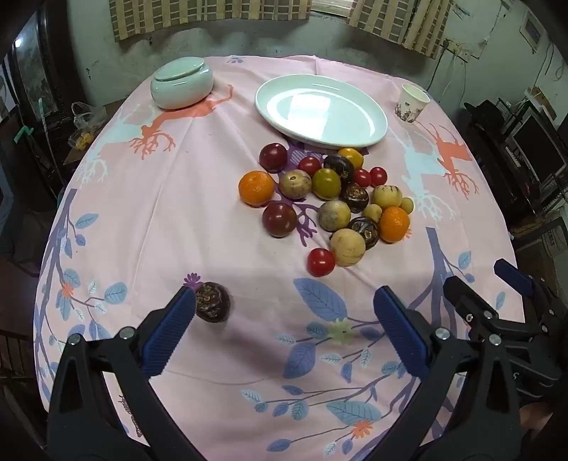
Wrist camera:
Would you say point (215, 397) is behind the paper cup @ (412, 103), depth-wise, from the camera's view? No
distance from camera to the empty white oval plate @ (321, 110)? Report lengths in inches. Around 15.3 inches
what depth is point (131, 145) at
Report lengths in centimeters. Around 30.5 centimeters
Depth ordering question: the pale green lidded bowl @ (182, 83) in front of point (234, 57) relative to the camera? Yes
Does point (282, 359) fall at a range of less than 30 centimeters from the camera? Yes
